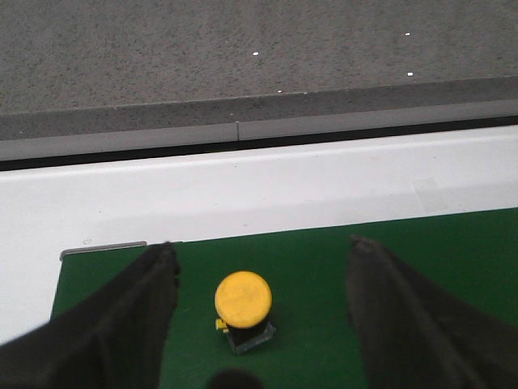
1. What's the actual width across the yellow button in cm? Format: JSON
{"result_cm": 4.1}
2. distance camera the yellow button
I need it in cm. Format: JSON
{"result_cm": 29.1}
